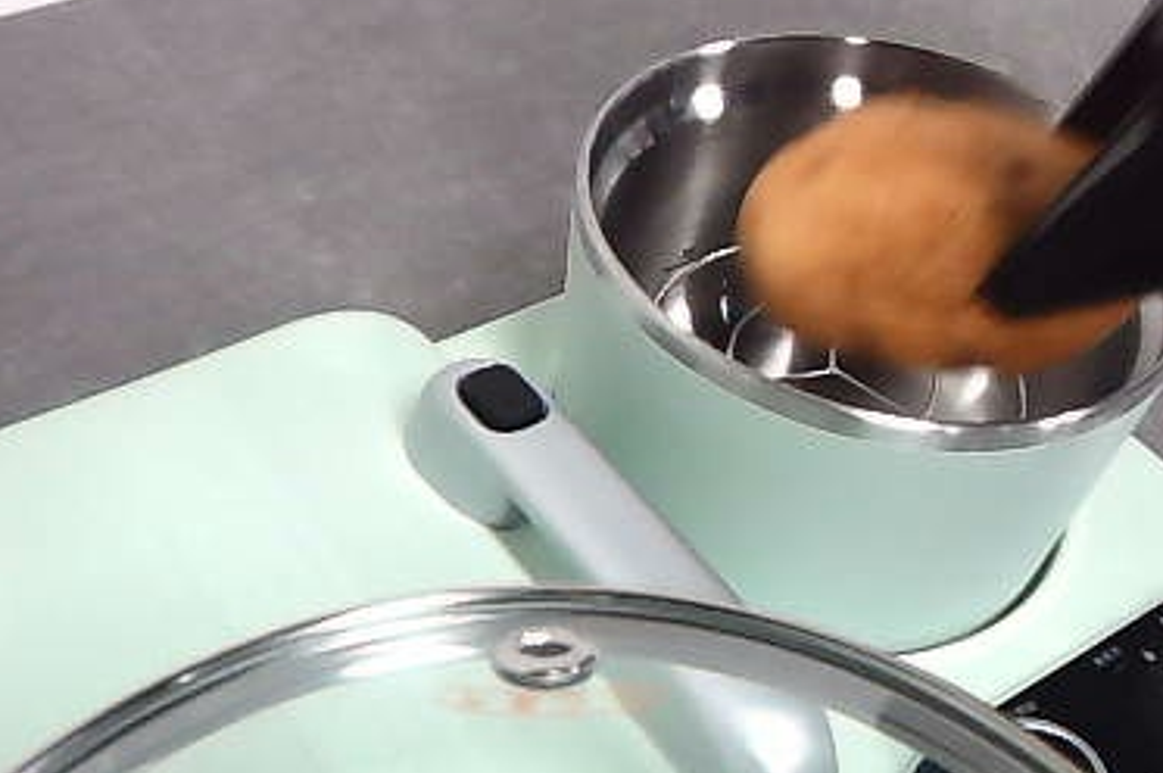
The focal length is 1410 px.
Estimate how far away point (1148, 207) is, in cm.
29.9
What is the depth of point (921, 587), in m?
0.355
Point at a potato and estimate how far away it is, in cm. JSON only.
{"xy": [893, 225], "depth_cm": 33.9}
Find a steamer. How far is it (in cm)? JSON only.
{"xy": [862, 441], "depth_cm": 31.2}
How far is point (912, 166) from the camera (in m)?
0.342
